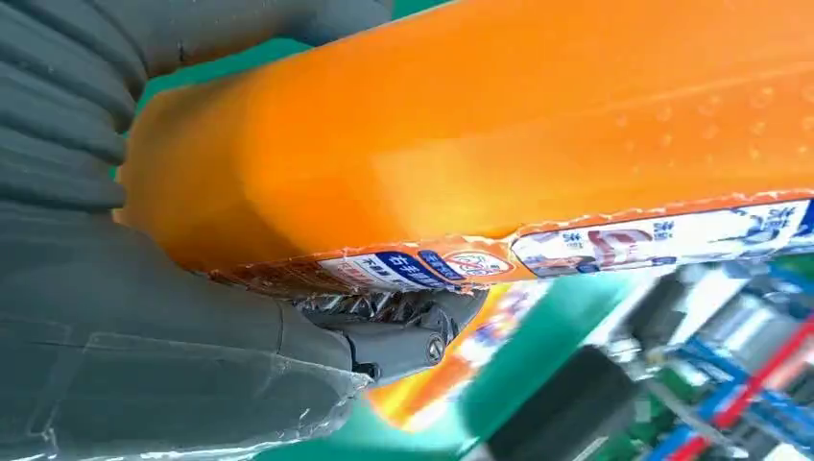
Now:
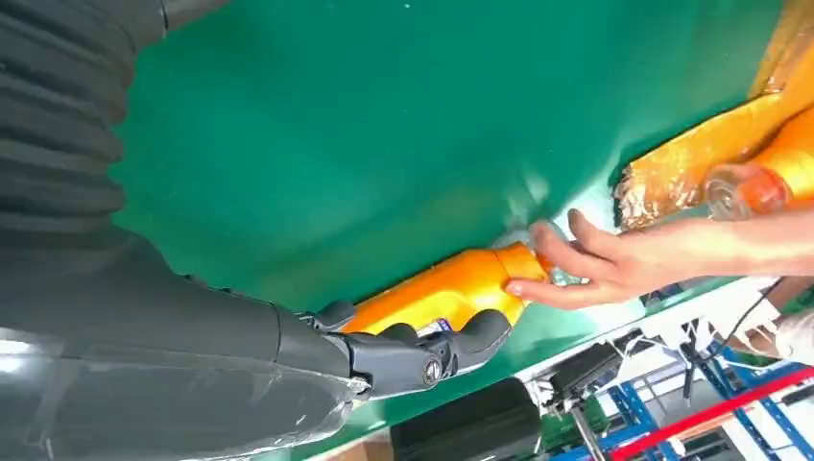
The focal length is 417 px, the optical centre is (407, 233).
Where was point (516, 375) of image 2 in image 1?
[587, 341]
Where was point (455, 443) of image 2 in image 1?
[557, 434]
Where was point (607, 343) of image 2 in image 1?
[666, 277]
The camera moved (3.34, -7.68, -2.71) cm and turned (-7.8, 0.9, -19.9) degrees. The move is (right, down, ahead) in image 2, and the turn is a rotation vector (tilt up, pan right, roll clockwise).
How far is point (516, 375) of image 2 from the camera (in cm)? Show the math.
Match in image 1: (587, 341)
Lens distortion: small
Without the rotation = (587, 341) rotated by (7.8, -0.9, 19.9) degrees = (537, 334)
Shift in y = 334 - 375 = -41 px
Pixels from centre = 334 - 233 = 101 px
Depth = (focal length * move down - pixels from centre * move ahead) / shift = (417 * (-7.68) - 101 * (-2.71)) / (-41) = (-3202.56 - (-273.71)) / (-41) = -2928.85 / (-41) = 71.4 cm
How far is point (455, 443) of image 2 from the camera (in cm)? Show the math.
Match in image 1: (557, 434)
Lens distortion: small
Without the rotation = (557, 434) rotated by (7.8, -0.9, 19.9) degrees = (478, 403)
Shift in y = 403 - 443 = -40 px
Pixels from centre = 403 - 233 = 170 px
Depth = (focal length * move down - pixels from centre * move ahead) / shift = (417 * (-7.68) - 170 * (-2.71)) / (-40) = (-3202.56 - (-460.7)) / (-40) = -2741.86 / (-40) = 68.5 cm
